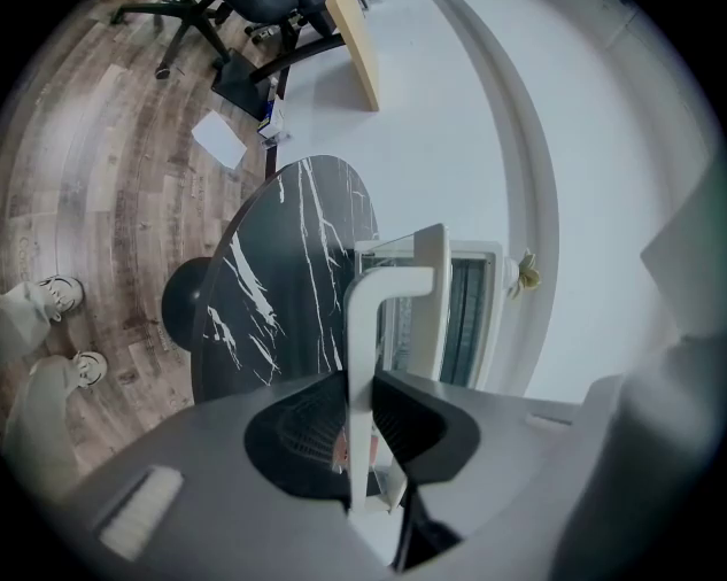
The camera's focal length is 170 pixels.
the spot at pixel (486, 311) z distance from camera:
10 in.
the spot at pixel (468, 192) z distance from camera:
26 in.
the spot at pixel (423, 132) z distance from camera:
25 in.
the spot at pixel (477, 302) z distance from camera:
11 in.
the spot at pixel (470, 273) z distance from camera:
11 in.
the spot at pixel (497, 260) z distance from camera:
9 in.
